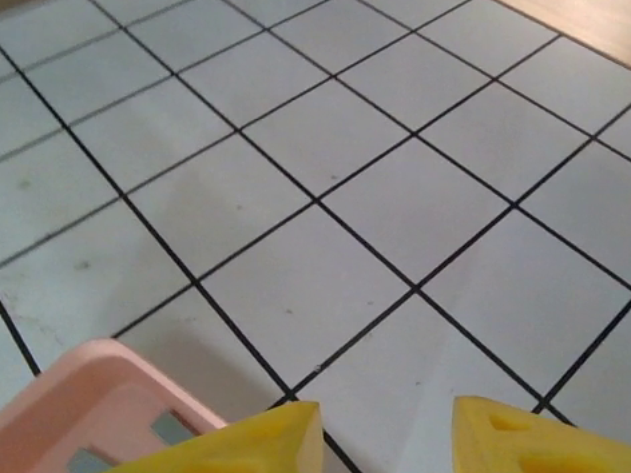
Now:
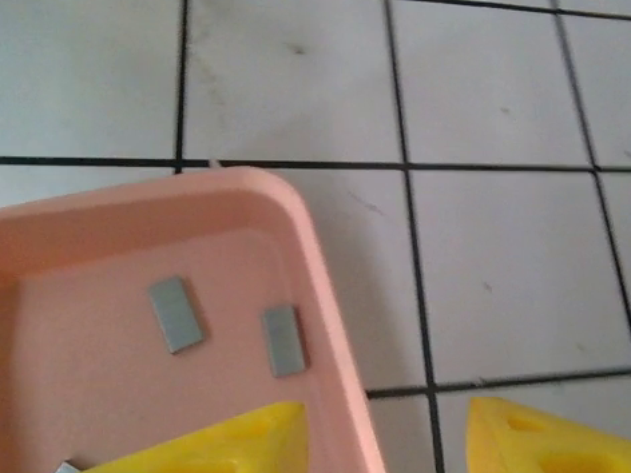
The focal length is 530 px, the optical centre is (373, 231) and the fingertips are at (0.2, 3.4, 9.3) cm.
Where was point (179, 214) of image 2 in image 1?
[55, 406]
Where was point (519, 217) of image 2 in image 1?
[284, 258]
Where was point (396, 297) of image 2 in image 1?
[233, 356]
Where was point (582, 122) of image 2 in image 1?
[292, 179]
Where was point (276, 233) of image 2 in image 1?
[130, 376]
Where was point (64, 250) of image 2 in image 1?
out of view
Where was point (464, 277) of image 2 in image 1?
[270, 315]
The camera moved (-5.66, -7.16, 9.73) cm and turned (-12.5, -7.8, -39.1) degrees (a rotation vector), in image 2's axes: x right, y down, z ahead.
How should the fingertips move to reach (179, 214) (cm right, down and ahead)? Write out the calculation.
Same point in image 1: (55, 406)
Lens distortion: small
Corrected for the turn = (55, 406) rotated by (12.5, 7.8, 39.1) degrees = (144, 90)
Disparity in y = 90 - 214 = -124 px
Pixels from centre = 90 - 231 = -141 px
Depth = (focal length * move down - pixels from centre * move ahead) / disparity = (530 * (-7.16) - (-141) * 9.73) / (-124) = (-3794.8 - (-1371.93)) / (-124) = -2422.87 / (-124) = 19.5 cm
Right of the camera = (x - centre x) * depth / focal length = (179 - 373) * 19.5 / 530 = -7.1 cm
Down from the camera = (y - centre y) * depth / focal length = (214 - 231) * 19.5 / 530 = -0.6 cm
From the fingertips = (right, down, depth) - fingertips = (-7.1, -0.6, 19.5) - (0.2, 3.4, 9.3) = (-7.3, -4.0, 10.2) cm
If I closed now, would that point be between the fingertips? no
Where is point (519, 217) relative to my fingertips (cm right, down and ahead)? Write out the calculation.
Same point in image 1: (284, 258)
Lens distortion: small
Corrected for the turn = (284, 258) rotated by (12.5, 7.8, 39.1) degrees = (392, 111)
Disparity in x = 392 - 519 = -127 px
Pixels from centre = 392 - 373 = 19 px
Depth = (focal length * move right - pixels from centre * move ahead) / disparity = (530 * (-5.66) - 19 * 9.73) / (-127) = (-2999.8 - 184.87) / (-127) = -3184.67 / (-127) = 25.1 cm
Right of the camera = (x - centre x) * depth / focal length = (519 - 373) * 25.1 / 530 = 6.9 cm
Down from the camera = (y - centre y) * depth / focal length = (217 - 231) * 25.1 / 530 = -0.7 cm
From the fingertips = (right, down, depth) - fingertips = (6.9, -0.7, 25.1) - (0.2, 3.4, 9.3) = (6.7, -4.1, 15.8) cm
If I closed now, would that point be between the fingertips? no
